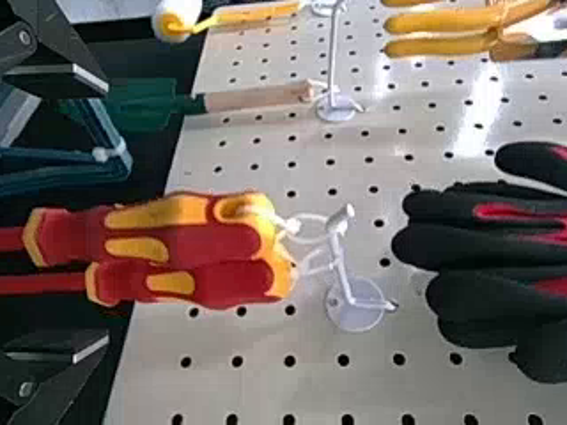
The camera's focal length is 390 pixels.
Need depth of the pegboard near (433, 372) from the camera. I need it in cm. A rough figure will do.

20

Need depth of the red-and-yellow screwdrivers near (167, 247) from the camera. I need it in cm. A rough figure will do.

14

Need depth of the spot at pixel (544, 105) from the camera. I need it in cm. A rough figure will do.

30

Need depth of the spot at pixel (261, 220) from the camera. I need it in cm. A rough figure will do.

14

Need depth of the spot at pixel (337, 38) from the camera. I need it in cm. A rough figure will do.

39

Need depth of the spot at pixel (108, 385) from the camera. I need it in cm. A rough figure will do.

22

